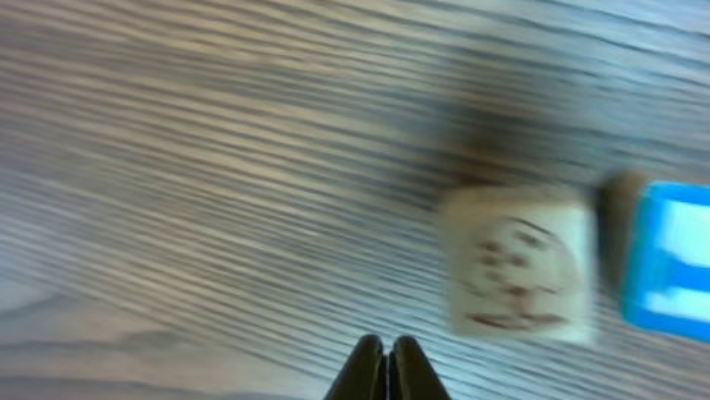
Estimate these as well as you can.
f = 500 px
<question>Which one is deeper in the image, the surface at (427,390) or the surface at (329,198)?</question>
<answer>surface at (329,198)</answer>
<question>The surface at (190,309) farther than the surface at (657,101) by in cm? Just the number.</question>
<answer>5.2</answer>
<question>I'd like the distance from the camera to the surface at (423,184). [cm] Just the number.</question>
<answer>13.6</answer>
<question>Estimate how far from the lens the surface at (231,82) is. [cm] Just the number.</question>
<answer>14.9</answer>
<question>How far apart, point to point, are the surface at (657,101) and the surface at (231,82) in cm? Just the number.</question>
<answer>11.6</answer>
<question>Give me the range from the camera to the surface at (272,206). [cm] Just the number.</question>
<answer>15.1</answer>
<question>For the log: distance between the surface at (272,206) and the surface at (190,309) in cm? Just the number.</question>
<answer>4.7</answer>
